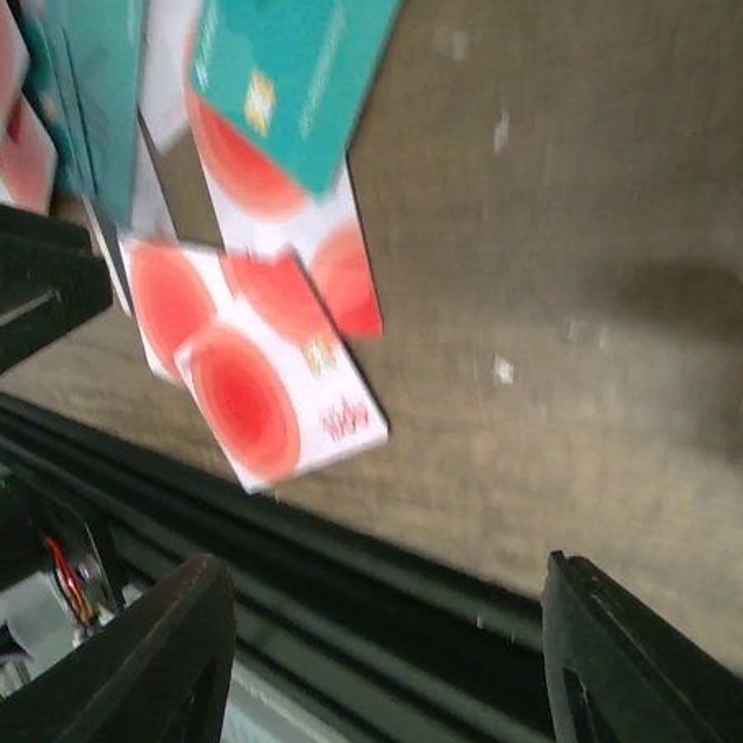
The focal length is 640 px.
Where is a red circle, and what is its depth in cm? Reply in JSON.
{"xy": [241, 396], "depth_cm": 20.4}
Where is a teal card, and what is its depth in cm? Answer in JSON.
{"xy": [292, 40], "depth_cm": 13.7}
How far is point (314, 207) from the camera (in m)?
0.152
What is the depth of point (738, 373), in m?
0.102
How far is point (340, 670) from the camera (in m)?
0.223
